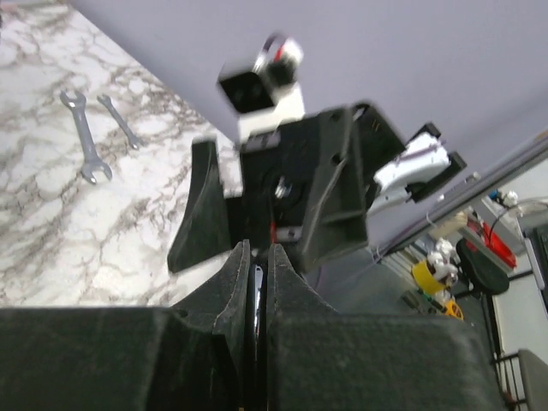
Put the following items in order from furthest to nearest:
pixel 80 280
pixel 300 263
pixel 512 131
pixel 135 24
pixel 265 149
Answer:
pixel 135 24
pixel 512 131
pixel 80 280
pixel 265 149
pixel 300 263

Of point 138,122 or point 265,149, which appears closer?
point 265,149

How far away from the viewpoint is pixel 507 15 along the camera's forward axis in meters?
0.55

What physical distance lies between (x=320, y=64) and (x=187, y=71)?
1.115 feet

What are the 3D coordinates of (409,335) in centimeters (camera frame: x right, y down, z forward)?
(1.3, 1.2, 3.3)

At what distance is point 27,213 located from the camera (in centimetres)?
50.0

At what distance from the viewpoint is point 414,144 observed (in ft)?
1.66

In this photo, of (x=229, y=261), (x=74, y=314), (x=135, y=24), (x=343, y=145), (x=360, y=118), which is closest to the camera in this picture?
(x=74, y=314)

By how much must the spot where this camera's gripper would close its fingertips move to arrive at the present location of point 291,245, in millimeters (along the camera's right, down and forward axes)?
(18, 9, 115)

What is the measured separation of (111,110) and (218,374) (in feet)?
2.47

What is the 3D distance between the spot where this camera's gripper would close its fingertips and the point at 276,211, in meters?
0.13

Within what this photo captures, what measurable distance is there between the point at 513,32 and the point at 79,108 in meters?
0.80

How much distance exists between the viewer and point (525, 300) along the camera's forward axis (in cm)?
244.8

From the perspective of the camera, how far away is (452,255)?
107.8 centimetres

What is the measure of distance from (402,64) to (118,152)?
57.6 cm

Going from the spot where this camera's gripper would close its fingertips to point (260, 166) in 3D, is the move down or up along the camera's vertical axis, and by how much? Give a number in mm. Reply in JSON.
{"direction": "up", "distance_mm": 55}

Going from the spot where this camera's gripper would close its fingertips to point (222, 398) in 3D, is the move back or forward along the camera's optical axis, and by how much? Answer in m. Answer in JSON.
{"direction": "back", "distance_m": 0.079}

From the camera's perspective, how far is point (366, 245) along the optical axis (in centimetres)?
23.5

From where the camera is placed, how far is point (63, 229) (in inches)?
20.27

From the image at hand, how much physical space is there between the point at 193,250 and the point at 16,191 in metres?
0.44

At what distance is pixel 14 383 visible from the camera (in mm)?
30

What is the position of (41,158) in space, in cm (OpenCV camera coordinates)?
(-39.5, -8.5, 55.8)

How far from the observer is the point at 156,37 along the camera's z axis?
0.81 m

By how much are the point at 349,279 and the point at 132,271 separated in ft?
1.59

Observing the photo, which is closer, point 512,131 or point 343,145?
point 343,145

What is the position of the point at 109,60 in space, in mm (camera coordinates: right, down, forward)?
(-390, -348, 775)

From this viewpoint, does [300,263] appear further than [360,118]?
No
